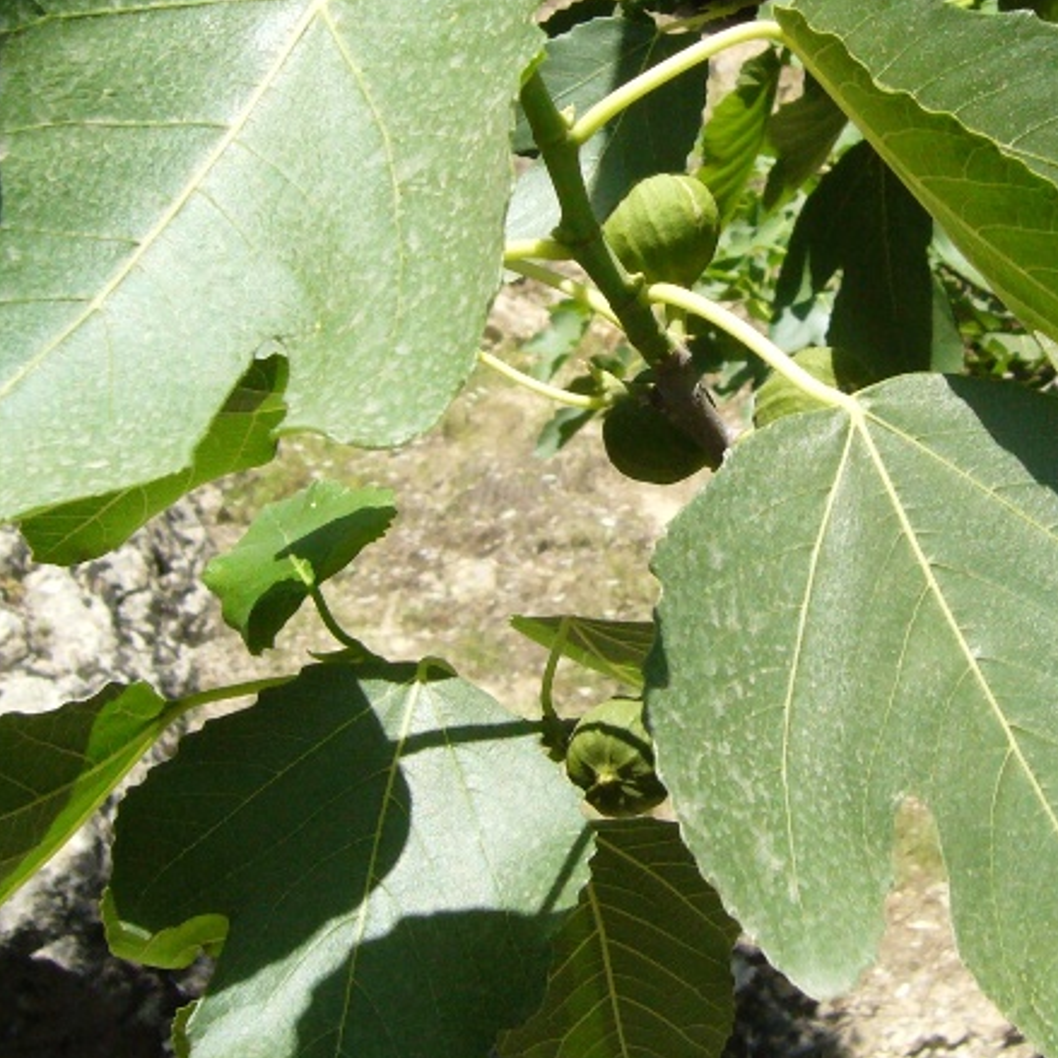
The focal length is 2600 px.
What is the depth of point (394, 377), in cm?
38.3
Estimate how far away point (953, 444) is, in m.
0.479
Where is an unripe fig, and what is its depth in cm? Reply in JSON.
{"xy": [615, 760], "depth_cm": 54.3}
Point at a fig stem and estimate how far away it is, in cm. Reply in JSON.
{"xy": [668, 75], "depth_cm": 50.6}
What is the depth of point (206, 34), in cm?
42.9
